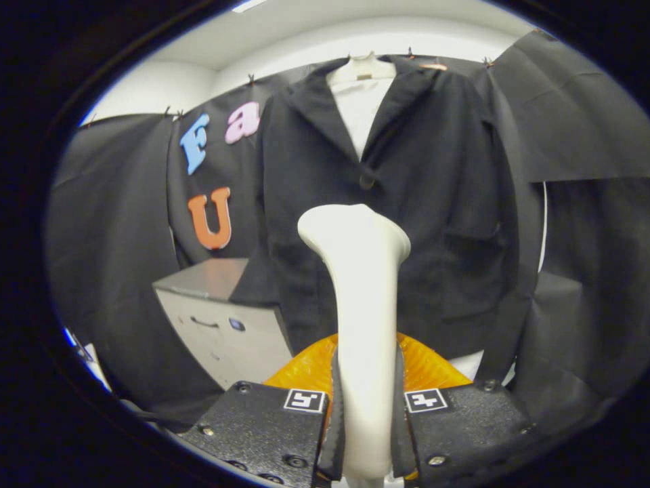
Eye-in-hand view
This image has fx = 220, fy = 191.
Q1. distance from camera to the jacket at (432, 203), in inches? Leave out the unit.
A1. 10.7

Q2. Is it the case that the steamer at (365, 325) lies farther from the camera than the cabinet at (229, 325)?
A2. No.

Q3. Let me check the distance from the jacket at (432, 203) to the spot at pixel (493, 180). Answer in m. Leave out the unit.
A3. 0.115

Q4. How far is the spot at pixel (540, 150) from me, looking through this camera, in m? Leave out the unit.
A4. 0.367

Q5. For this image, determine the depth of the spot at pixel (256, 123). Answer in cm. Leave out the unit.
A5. 79.8

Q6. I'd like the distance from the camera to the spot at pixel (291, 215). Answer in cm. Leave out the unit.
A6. 33.2

